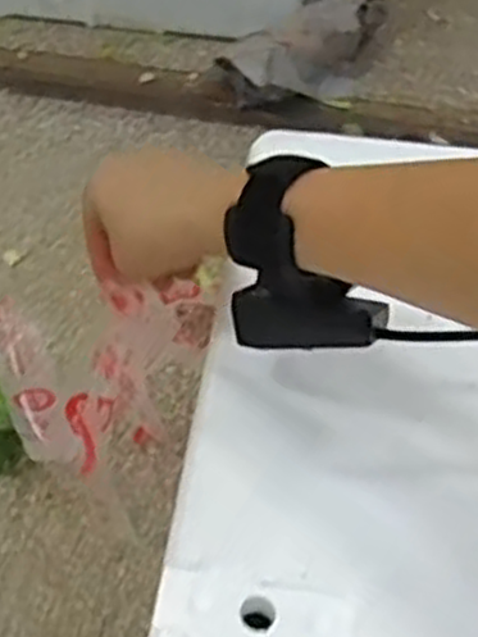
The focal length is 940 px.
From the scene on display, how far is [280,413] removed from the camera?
479 millimetres

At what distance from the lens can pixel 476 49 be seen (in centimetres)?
112.1

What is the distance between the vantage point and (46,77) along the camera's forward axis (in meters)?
1.091

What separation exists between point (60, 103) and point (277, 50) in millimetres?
253

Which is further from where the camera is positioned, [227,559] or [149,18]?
[149,18]

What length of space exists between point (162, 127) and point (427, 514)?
66.8 cm

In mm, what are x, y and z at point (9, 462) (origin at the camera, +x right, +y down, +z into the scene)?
(-180, 112, 743)

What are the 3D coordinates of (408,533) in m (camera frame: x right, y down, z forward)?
(0.076, 0.096, 0.444)

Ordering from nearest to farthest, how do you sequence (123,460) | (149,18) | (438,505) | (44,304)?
(438,505) → (123,460) → (44,304) → (149,18)

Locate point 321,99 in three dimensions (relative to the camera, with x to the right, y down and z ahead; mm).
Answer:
(92, -245, 1043)

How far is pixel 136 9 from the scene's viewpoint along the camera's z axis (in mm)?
1106

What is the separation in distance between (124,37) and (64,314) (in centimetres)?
43.3

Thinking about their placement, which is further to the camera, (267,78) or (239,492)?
(267,78)

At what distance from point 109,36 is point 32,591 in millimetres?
693

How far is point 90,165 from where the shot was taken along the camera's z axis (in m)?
0.978

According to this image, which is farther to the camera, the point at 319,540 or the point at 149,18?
the point at 149,18

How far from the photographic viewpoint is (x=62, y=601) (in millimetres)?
695

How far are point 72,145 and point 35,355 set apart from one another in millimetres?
280

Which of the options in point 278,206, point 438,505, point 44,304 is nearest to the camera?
point 278,206

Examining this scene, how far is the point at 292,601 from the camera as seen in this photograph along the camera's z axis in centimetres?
42.7

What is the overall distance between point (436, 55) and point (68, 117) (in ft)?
1.461

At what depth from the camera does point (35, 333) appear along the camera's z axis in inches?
33.16

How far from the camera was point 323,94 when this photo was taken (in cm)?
104.3
